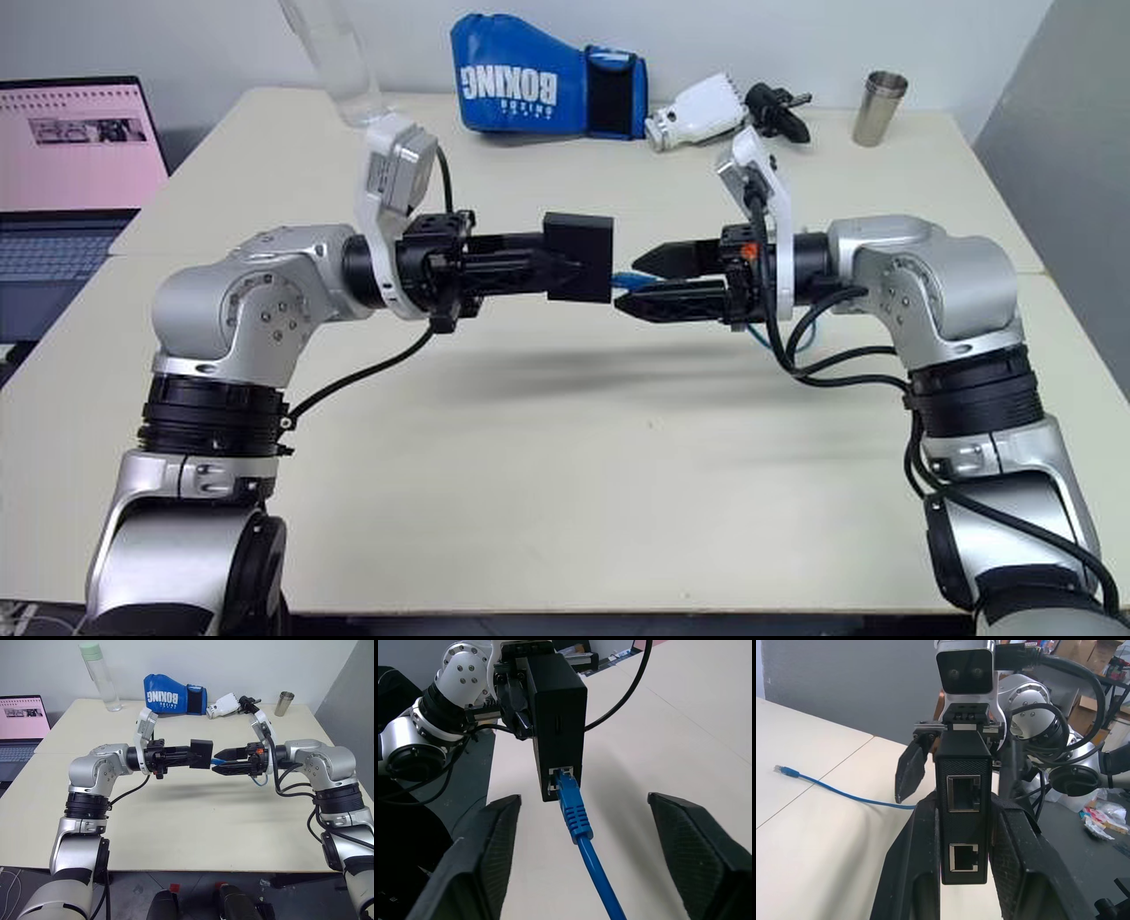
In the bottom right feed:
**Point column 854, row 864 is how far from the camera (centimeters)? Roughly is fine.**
28 centimeters

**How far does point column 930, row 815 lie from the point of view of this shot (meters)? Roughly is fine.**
0.08 meters

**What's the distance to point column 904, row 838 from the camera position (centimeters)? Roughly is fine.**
7 centimeters

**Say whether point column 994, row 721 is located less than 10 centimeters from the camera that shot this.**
no

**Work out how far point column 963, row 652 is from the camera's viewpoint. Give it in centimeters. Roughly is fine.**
15 centimeters

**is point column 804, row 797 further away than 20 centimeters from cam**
yes

